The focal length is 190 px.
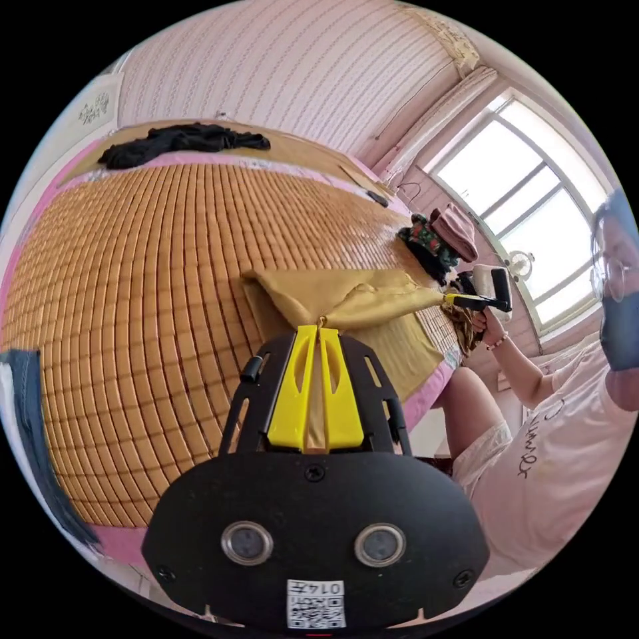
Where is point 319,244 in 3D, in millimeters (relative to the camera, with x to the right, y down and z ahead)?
(-9, -217, 472)

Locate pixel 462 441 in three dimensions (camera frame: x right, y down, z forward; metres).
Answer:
(0.443, 0.364, 0.421)

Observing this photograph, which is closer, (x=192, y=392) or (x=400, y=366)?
(x=192, y=392)

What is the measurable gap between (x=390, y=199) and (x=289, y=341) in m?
1.587

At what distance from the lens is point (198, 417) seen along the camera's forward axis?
190 millimetres

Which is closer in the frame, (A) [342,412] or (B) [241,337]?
(A) [342,412]

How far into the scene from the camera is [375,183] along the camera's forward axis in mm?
1279

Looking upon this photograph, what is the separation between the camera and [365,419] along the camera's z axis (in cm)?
6.7

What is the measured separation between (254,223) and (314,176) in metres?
0.591

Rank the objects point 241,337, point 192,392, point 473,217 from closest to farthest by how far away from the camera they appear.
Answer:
point 192,392 → point 241,337 → point 473,217

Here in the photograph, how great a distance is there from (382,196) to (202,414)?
1.520m

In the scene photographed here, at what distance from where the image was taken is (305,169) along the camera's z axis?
73.5cm

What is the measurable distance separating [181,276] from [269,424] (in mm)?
312

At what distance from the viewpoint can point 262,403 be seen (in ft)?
0.234

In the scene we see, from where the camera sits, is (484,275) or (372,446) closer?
(372,446)

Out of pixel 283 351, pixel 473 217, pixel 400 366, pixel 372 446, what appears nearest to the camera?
pixel 372 446

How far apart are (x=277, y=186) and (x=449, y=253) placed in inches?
31.60

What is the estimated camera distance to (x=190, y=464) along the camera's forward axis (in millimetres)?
158

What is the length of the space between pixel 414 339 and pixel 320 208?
20.81 inches

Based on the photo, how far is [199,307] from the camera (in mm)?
252

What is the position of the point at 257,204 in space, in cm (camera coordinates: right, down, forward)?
(-17.7, -33.0, 42.9)

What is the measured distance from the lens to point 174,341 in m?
0.213

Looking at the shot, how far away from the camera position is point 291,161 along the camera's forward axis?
726mm
